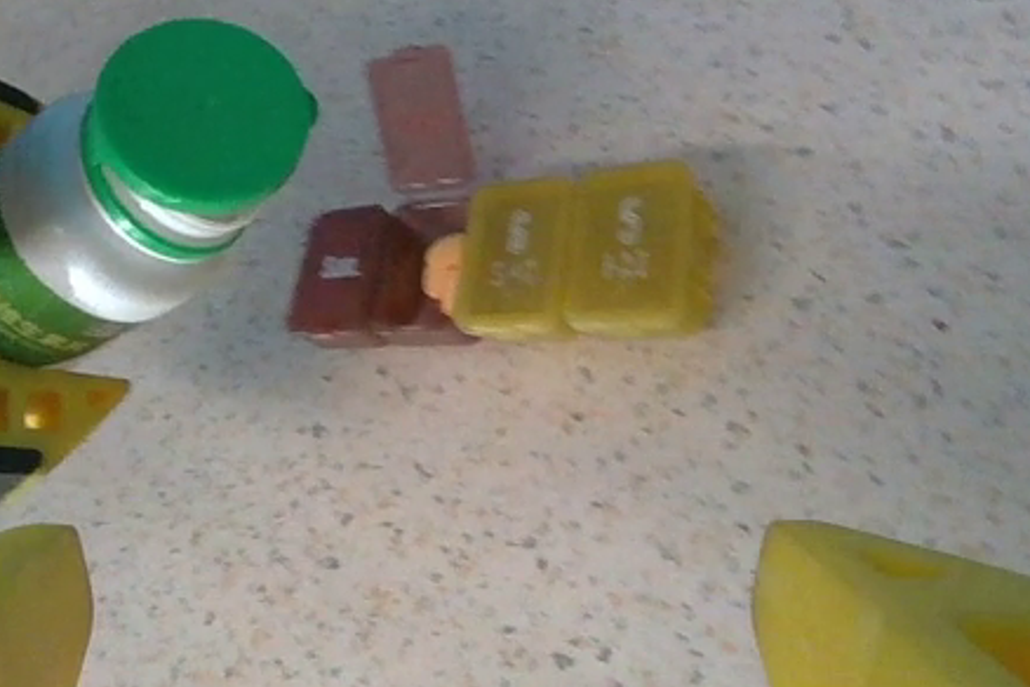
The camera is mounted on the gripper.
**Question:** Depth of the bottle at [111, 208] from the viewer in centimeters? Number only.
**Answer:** 17.1

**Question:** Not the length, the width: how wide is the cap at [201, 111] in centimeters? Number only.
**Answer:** 3.8

